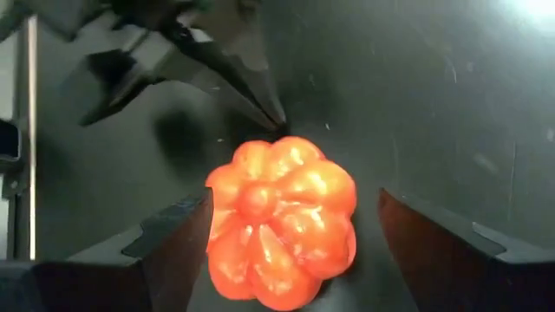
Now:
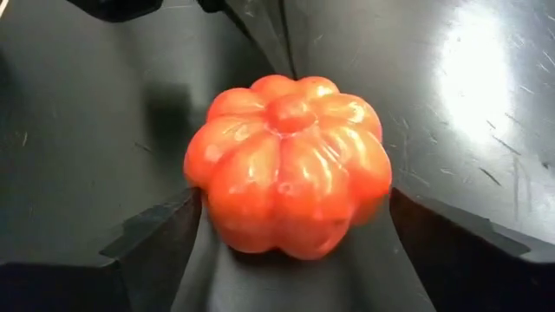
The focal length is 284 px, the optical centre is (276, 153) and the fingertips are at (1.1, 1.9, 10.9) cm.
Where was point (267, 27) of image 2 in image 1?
[232, 92]
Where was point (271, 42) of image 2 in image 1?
[241, 100]
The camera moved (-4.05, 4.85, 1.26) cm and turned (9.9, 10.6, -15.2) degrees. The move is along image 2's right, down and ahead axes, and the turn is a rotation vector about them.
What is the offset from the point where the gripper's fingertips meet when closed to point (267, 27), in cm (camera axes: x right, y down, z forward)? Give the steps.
In image 1: (232, 92)
Lens distortion: small
Without the rotation = (232, 92) rotated by (-9.9, -10.6, 15.2) degrees = (190, 124)
Shift in y = 124 - 27 = 97 px
Pixels from centre = 124 - 153 = -29 px
Depth = (focal length * move down - pixels from centre * move ahead) / shift = (284 * 4.85 - (-29) * 1.26) / 97 = (1377.4 - (-36.54)) / 97 = 1413.94 / 97 = 14.6 cm
Right of the camera = (x - centre x) * depth / focal length = (267 - 276) * 14.6 / 284 = -0.5 cm
Down from the camera = (y - centre y) * depth / focal length = (27 - 153) * 14.6 / 284 = -6.5 cm
From the fingertips = (right, down, depth) - fingertips = (-0.5, -6.5, 14.6) - (1.1, 1.9, 10.9) = (-1.6, -8.4, 3.7) cm
If I closed now, would that point be between the fingertips? no
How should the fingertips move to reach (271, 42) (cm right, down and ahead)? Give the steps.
In image 1: (241, 100)
Lens distortion: small
Without the rotation = (241, 100) rotated by (-9.9, -10.6, 15.2) degrees = (197, 134)
Shift in y = 134 - 42 = 92 px
Pixels from centre = 134 - 153 = -19 px
Depth = (focal length * move down - pixels from centre * move ahead) / shift = (284 * 4.85 - (-19) * 1.26) / 92 = (1377.4 - (-23.94)) / 92 = 1401.34 / 92 = 15.2 cm
Right of the camera = (x - centre x) * depth / focal length = (271 - 276) * 15.2 / 284 = -0.3 cm
Down from the camera = (y - centre y) * depth / focal length = (42 - 153) * 15.2 / 284 = -5.9 cm
From the fingertips = (right, down, depth) - fingertips = (-0.3, -5.9, 15.2) - (1.1, 1.9, 10.9) = (-1.4, -7.8, 4.3) cm
If I closed now, would that point be between the fingertips? no
